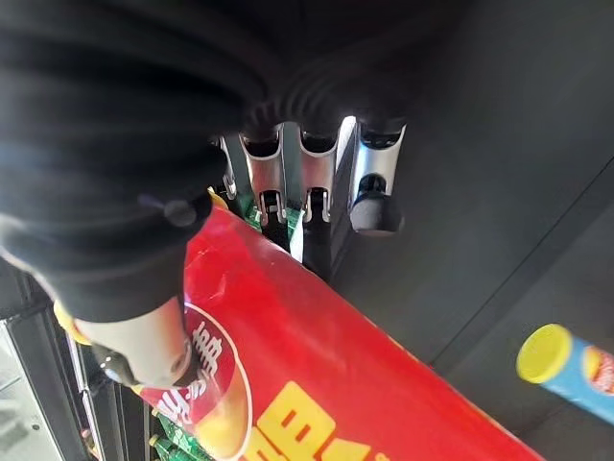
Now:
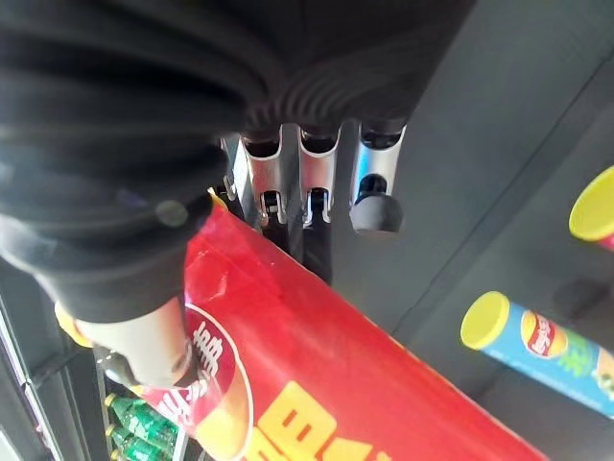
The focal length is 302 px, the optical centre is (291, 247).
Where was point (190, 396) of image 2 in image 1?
moved
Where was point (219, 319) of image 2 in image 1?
moved
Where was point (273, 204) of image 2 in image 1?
moved
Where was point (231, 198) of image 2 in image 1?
on the gripper
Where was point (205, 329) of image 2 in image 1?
moved
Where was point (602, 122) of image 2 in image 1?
out of view
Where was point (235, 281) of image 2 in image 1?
moved
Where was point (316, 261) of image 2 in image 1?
on the gripper
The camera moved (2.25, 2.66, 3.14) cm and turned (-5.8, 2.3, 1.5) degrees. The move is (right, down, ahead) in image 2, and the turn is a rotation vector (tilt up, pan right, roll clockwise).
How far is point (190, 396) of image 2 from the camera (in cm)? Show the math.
Same point in image 1: it moved, so can't triangulate
Depth ≈ 10.6 cm
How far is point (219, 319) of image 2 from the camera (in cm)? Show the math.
Same point in image 1: it moved, so can't triangulate
Depth ≈ 10.9 cm
